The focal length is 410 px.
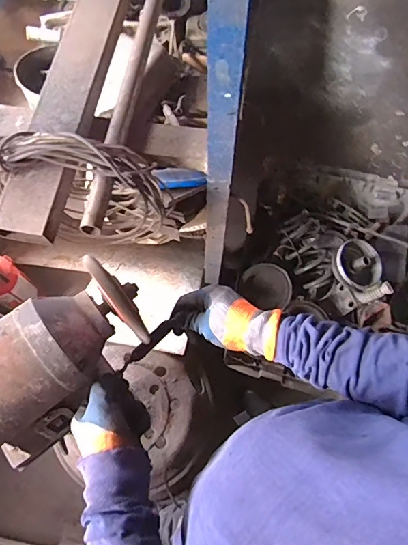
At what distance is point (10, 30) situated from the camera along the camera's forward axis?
1675mm

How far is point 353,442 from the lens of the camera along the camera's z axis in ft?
1.187

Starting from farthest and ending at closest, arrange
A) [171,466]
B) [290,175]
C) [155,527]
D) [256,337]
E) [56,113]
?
[290,175]
[171,466]
[56,113]
[256,337]
[155,527]

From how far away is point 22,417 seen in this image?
466 millimetres

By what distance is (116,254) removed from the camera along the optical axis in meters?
1.583

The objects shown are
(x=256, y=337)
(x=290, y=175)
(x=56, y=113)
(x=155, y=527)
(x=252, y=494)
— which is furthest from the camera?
(x=290, y=175)

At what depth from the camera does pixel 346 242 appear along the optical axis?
1.524 meters

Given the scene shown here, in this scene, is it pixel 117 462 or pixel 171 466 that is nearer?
pixel 117 462

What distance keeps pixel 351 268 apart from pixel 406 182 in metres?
0.486

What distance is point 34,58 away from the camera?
143.6 cm

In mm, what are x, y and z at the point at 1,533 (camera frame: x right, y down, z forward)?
(-644, 831, 1295)

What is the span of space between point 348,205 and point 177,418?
44.26 inches

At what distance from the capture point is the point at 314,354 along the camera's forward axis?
48.9cm

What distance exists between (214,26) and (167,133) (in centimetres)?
34.4

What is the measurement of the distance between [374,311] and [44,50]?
1533mm

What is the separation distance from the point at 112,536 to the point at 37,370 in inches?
7.35

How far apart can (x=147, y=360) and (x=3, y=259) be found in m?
0.577

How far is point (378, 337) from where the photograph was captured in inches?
19.53

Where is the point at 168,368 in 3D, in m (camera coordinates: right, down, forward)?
(-0.110, 0.295, 1.251)

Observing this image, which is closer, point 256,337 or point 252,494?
point 252,494

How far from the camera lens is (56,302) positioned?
493 mm

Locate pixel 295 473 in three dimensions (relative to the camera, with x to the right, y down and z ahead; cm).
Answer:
(7.8, 17.1, 34.5)

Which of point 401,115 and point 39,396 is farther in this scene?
point 401,115
